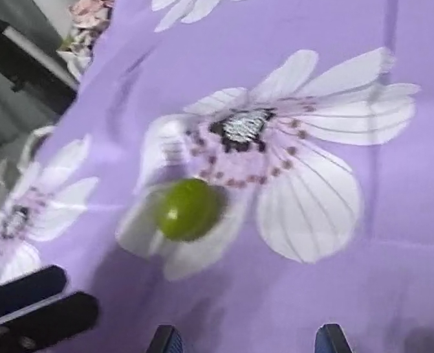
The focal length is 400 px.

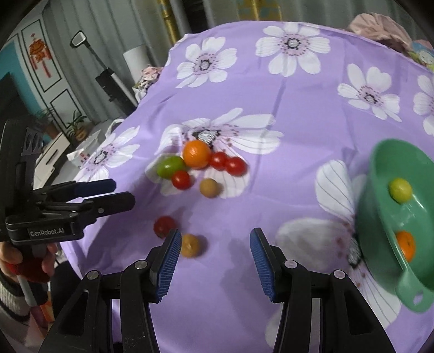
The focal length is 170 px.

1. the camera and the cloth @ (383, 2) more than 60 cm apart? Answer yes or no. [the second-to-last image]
No
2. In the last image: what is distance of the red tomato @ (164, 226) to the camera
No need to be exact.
19 cm
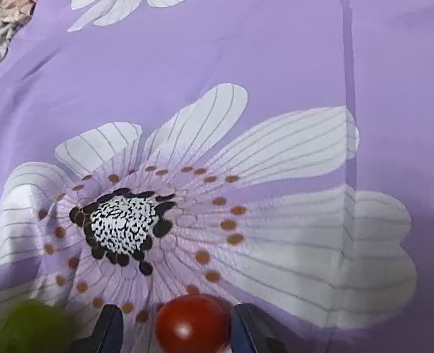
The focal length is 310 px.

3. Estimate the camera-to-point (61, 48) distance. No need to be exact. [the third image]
35 cm
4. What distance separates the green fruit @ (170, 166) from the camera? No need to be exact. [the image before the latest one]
24 cm
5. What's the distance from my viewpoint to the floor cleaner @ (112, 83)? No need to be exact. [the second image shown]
98 cm
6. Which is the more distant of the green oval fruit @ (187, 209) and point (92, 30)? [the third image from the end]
Point (92, 30)
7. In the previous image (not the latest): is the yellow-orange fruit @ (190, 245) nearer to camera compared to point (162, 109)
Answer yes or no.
Yes
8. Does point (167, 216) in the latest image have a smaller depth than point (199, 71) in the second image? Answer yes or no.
Yes
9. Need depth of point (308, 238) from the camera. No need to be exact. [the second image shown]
15 cm
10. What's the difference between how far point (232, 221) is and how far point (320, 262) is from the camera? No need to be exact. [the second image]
7 cm
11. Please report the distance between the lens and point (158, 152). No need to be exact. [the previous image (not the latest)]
28 cm
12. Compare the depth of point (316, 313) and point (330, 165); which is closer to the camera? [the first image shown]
Point (316, 313)
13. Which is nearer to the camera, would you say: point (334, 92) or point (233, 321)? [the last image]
Point (233, 321)
